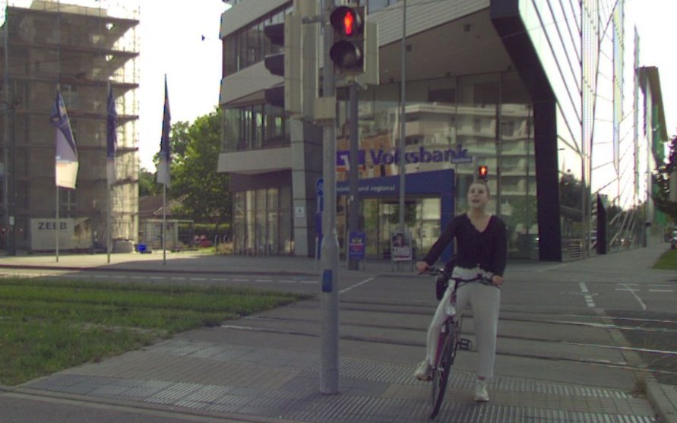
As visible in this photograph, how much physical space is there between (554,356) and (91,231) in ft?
120

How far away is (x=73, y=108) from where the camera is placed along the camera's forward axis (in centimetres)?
4499

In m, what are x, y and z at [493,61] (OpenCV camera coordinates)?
(6.14, -5.92, 32.32)

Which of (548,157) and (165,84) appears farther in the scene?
(548,157)

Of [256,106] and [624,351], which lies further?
[256,106]

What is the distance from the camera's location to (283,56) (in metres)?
6.47

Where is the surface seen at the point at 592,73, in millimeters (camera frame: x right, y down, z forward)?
(13671, -7356, 44547)

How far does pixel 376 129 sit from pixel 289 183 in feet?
19.9

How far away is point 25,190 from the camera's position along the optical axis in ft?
152

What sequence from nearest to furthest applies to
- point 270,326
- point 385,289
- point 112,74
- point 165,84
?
point 270,326
point 385,289
point 165,84
point 112,74

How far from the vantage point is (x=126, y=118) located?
49114mm

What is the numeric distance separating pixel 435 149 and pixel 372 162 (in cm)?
307

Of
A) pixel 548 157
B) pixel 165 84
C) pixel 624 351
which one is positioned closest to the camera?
pixel 624 351

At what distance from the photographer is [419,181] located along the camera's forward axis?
34.1 metres

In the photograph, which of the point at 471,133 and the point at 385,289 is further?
the point at 471,133

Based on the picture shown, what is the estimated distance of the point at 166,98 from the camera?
27.8 m

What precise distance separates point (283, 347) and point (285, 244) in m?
33.4

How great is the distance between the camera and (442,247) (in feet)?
20.5

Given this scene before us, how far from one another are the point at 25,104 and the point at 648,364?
1783 inches

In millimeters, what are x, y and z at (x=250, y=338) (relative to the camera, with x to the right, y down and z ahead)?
(-1175, 1633, 9976)

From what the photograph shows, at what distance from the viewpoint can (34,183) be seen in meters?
43.7

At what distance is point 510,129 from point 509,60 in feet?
24.6

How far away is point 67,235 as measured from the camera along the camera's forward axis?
40.7m
